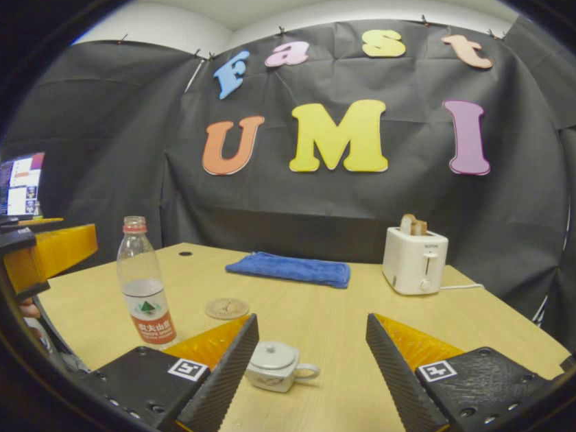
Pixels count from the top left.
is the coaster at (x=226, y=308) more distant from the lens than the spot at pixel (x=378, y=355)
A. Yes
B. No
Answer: A.
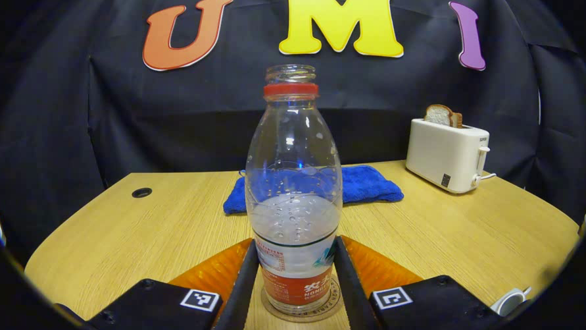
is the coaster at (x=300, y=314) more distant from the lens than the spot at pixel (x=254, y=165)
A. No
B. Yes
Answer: B.
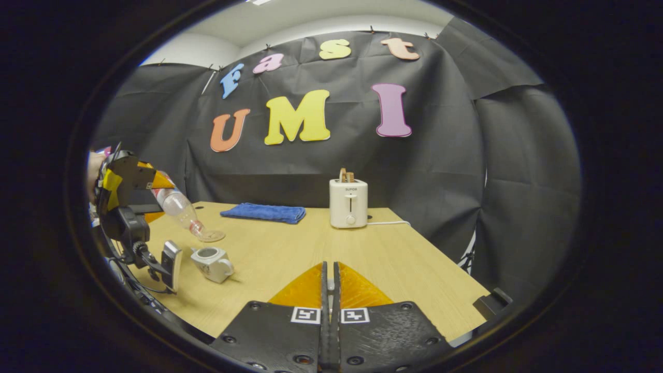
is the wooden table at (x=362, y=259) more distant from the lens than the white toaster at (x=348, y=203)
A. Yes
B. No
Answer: B.
